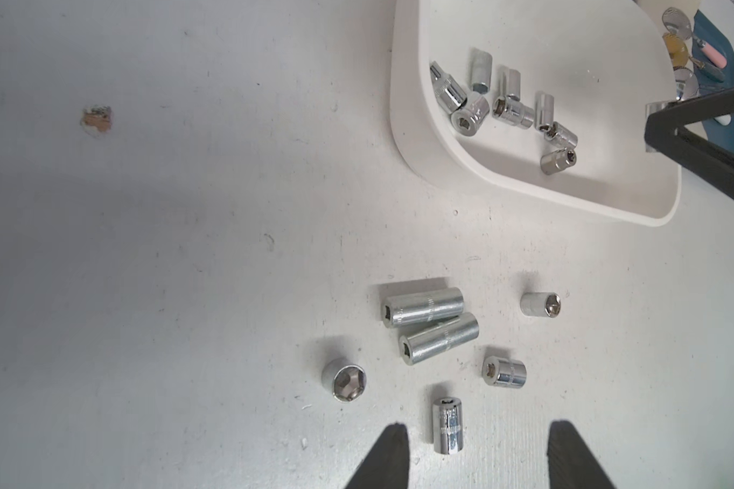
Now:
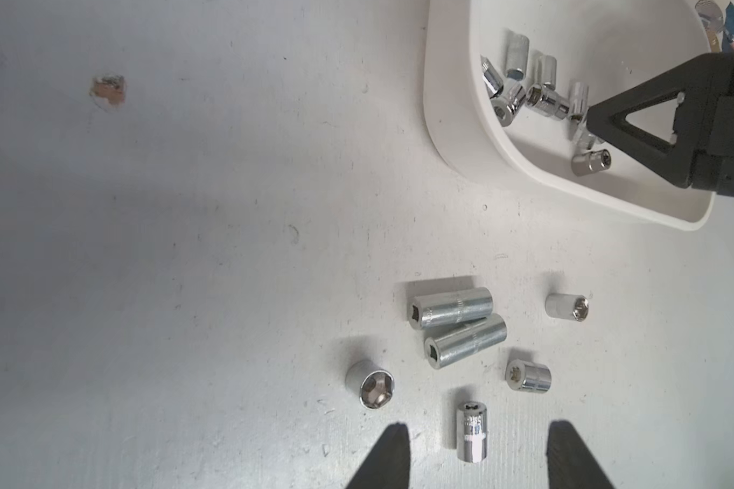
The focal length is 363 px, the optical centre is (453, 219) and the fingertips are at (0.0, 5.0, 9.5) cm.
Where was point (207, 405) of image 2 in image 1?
[189, 401]
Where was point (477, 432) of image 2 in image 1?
[452, 425]
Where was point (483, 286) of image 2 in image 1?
[455, 287]
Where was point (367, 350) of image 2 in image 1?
[343, 349]
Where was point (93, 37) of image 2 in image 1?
[83, 74]
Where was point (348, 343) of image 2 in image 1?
[324, 343]
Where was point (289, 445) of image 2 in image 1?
[269, 439]
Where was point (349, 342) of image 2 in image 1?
[324, 341]
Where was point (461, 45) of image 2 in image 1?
[414, 65]
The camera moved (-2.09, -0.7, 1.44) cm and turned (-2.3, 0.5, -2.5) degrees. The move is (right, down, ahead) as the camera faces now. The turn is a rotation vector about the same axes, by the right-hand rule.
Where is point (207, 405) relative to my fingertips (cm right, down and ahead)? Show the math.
Same point in image 1: (189, 401)
Lens distortion: small
Without the rotation = (189, 401) rotated by (2.3, -0.5, 2.5) degrees = (182, 373)
Disparity in y = 373 - 405 = -32 px
Pixels from centre = 373 - 219 = 154 px
Depth = (focal length × move down - pixels from centre × move ahead) / disparity = (363 × (-0.7) - 154 × 1.44) / (-32) = (-254.1 - 221.76) / (-32) = -475.86 / (-32) = 14.9 cm
Right of the camera ≈ -10.2 cm
Down from the camera ≈ 7.2 cm
Offset = (right, down, depth) - fingertips = (-10.2, 7.2, 14.9) - (0.0, 5.0, 9.5) = (-10.2, 2.2, 5.4) cm
Is that point where the fingertips would close? no
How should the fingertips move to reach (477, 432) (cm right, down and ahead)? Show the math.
Same point in image 1: (452, 425)
Lens distortion: small
Without the rotation = (452, 425) rotated by (2.3, -0.5, 2.5) degrees = (440, 406)
Disparity in x = 440 - 477 = -37 px
Pixels from centre = 440 - 453 = -13 px
Depth = (focal length × move right - pixels from centre × move ahead) / disparity = (363 × (-2.09) - (-13) × 1.44) / (-37) = (-758.67 - (-18.72)) / (-37) = -739.95 / (-37) = 20.0 cm
Right of the camera ≈ 1.3 cm
Down from the camera ≈ 11.0 cm
Offset = (right, down, depth) - fingertips = (1.3, 11.0, 20.0) - (0.0, 5.0, 9.5) = (1.3, 6.0, 10.5) cm
Is that point where the fingertips would close? no
